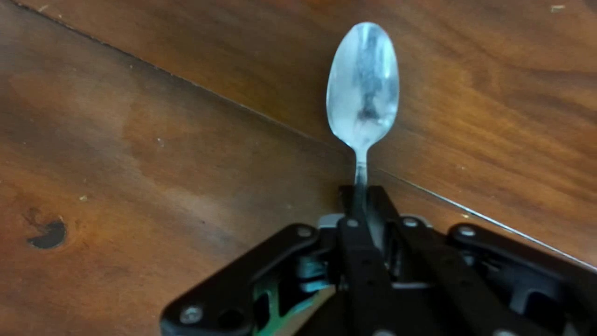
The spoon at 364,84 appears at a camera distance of 15.6 cm.
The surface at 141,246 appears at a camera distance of 17.8 cm.
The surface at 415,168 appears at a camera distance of 18.4 cm.
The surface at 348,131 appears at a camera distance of 16.3 cm.
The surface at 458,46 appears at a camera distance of 17.5 cm.
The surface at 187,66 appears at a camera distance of 16.4 cm.
